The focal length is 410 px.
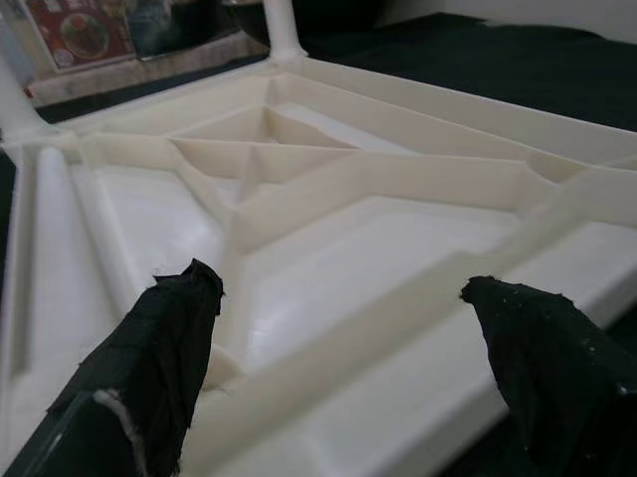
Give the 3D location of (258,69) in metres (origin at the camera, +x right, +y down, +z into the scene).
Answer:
(-0.076, -0.199, 0.474)

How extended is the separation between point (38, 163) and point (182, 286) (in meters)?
0.31

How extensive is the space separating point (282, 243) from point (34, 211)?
0.15m

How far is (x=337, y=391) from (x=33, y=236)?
186 mm

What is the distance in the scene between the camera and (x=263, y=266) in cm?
20.4

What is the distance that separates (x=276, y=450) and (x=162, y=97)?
0.41 meters

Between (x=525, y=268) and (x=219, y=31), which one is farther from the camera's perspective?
(x=219, y=31)

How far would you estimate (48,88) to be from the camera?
0.84m

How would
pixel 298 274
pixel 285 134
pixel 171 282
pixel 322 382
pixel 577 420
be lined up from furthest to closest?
1. pixel 285 134
2. pixel 298 274
3. pixel 322 382
4. pixel 171 282
5. pixel 577 420

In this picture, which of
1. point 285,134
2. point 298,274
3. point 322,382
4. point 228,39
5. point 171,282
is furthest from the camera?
point 228,39

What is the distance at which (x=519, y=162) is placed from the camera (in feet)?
0.64

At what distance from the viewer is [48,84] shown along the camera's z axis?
2.760 ft

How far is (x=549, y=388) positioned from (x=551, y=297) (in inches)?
0.71

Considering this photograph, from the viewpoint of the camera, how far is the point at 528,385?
3.06 inches

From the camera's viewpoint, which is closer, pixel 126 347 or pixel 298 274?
pixel 126 347

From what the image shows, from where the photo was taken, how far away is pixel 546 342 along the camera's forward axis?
0.238ft

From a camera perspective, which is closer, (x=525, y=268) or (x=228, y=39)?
(x=525, y=268)

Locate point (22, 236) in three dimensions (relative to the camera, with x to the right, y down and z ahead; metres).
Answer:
(-0.159, -0.001, 0.212)

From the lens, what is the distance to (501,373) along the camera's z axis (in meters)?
0.09

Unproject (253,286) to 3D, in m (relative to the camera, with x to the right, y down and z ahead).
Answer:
(-0.033, 0.024, 0.193)

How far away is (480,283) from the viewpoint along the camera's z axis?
0.10m

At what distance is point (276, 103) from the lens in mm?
441

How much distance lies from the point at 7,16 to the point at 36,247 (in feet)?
3.00
